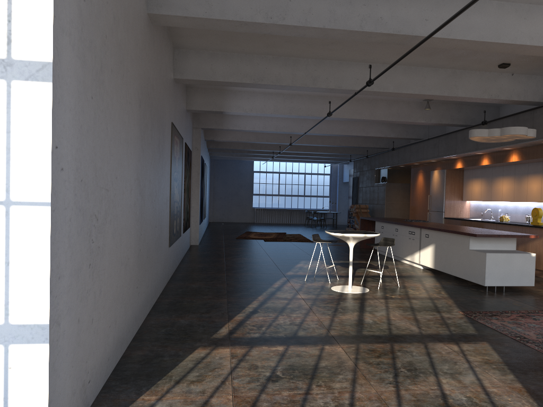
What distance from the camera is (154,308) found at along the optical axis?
19.8 ft

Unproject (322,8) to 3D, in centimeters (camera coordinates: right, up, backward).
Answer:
(35, 238, -546)

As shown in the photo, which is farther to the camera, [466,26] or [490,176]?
[490,176]

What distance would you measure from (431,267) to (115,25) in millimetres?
7855

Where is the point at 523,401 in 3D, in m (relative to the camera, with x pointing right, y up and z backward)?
(1.73, -1.41, -3.51)

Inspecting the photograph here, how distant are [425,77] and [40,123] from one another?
764 centimetres

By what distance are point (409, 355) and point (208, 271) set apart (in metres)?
5.47

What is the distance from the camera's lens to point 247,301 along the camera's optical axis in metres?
6.63

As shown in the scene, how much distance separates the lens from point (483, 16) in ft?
18.9

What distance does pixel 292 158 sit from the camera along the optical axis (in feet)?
78.2

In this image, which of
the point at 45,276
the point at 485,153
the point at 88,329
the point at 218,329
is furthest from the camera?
the point at 485,153

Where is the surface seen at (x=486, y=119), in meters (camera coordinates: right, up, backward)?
(4.99, 2.41, -12.02)

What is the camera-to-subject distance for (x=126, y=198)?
428cm

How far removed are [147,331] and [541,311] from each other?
5198 millimetres

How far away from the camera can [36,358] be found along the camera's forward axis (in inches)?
94.5

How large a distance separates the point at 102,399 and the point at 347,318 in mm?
3197

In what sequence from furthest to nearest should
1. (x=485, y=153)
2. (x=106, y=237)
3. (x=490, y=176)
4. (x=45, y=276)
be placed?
1. (x=490, y=176)
2. (x=485, y=153)
3. (x=106, y=237)
4. (x=45, y=276)

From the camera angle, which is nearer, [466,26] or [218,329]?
[218,329]

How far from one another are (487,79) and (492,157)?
2.97 m

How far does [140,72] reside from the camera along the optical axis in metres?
4.86

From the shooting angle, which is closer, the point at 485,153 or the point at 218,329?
the point at 218,329

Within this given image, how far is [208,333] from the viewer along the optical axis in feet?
16.5

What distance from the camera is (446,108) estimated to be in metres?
11.8
